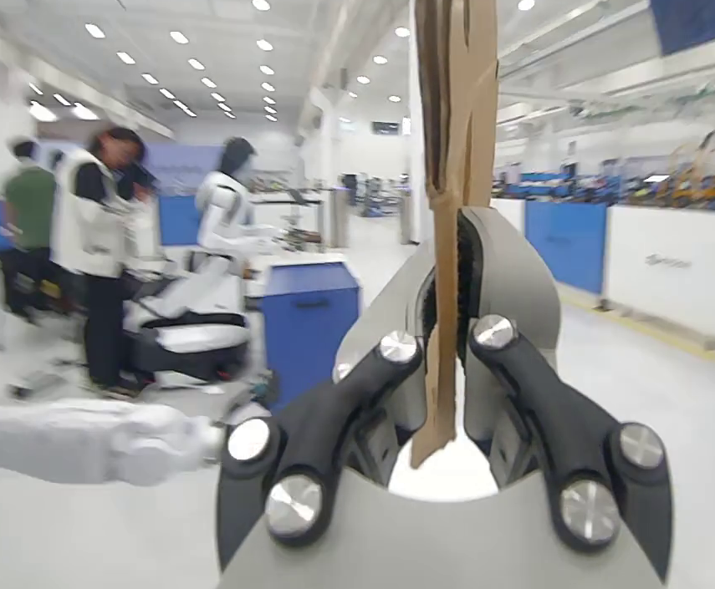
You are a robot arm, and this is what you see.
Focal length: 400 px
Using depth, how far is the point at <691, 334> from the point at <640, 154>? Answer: It's about 2.57 metres.
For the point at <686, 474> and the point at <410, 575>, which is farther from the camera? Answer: It would be the point at <686, 474>.
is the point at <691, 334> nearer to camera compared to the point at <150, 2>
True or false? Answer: true
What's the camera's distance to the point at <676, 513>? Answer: 1.50 metres or so.
